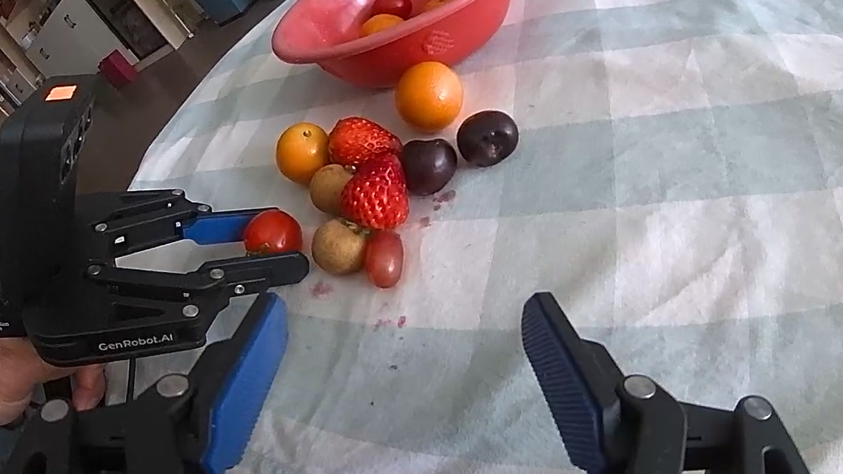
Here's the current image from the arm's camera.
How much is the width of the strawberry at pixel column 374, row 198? About 3.1 cm
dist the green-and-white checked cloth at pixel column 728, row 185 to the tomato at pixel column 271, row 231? About 22.0 cm
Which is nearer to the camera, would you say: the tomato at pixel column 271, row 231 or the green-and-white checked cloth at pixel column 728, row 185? The green-and-white checked cloth
